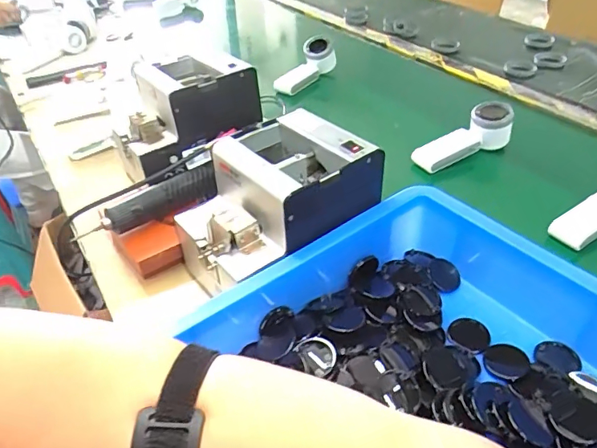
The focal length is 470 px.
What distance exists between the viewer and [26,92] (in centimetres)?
95.5

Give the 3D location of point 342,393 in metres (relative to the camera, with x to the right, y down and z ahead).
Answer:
(0.025, 0.098, 0.274)

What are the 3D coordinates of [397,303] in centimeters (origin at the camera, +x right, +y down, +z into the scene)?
(9.8, 7.8, 46.7)

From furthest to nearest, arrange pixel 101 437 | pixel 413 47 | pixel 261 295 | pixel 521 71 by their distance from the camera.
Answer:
pixel 413 47
pixel 521 71
pixel 261 295
pixel 101 437

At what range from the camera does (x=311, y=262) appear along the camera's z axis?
1.442 feet

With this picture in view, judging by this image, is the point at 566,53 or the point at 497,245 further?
the point at 566,53

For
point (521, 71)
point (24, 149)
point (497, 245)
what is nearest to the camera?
point (497, 245)

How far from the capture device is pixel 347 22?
1.206 metres

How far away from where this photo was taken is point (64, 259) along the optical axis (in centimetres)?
113.6

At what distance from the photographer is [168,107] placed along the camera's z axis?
0.597 m

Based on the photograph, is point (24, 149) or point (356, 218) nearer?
point (356, 218)

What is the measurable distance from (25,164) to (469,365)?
3.979 ft

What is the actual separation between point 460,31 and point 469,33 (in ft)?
0.078

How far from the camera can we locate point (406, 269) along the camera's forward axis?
491mm

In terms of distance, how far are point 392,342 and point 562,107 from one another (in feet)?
2.037

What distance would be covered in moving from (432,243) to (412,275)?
5.1 cm

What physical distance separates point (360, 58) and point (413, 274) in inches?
23.99

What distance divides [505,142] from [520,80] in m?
0.259

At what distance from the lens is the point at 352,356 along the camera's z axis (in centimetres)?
40.5

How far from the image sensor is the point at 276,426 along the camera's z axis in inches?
9.81

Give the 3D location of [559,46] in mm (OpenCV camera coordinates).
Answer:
(565, -383, 1022)

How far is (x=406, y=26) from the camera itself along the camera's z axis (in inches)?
44.25

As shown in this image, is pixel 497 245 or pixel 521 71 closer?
pixel 497 245
